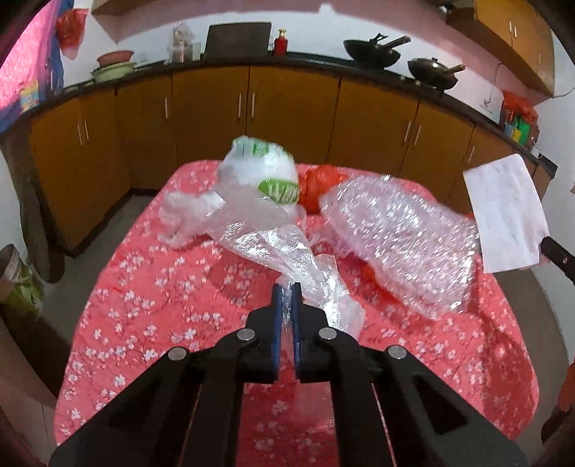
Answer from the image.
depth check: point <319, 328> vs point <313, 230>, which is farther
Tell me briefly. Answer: point <313, 230>
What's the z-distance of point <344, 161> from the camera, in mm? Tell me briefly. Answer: Estimated at 977mm.
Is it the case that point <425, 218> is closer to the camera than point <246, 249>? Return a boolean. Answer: false
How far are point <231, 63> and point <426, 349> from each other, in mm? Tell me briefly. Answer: 1055mm or so.
